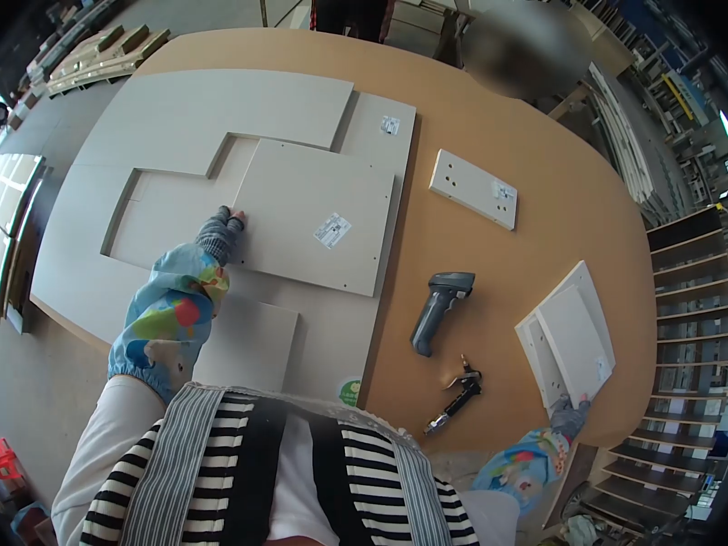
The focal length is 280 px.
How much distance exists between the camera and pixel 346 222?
48.8 cm

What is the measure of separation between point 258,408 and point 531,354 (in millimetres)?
577

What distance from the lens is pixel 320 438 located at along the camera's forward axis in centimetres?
20.5

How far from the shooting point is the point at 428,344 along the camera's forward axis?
1.580ft

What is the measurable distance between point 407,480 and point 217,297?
1.063 feet

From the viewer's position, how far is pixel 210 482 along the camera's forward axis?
0.125 meters

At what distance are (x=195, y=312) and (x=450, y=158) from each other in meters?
0.598

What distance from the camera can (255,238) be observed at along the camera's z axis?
17.80 inches

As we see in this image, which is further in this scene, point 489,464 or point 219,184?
point 219,184

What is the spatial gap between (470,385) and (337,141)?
1.882ft

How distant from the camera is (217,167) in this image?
0.483 meters

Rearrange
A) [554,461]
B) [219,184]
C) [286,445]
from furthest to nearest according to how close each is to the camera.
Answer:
[219,184] > [554,461] > [286,445]

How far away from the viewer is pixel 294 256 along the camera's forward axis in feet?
1.516

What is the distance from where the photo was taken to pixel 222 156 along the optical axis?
491 mm

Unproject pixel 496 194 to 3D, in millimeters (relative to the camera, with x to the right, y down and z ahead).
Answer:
(317, -190, 593)

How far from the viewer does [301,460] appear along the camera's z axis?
7.26 inches

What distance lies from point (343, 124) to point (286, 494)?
0.627m

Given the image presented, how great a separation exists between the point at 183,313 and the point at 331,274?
0.827 feet

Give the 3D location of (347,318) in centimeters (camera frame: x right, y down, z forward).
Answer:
(-2.8, 7.7, 46.8)

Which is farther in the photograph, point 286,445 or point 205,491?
point 286,445

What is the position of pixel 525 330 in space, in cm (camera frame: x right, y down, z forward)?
(35.7, 12.3, 53.2)

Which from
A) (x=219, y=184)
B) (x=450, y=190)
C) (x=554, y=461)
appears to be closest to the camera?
(x=554, y=461)

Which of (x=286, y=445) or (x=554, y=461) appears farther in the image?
(x=554, y=461)
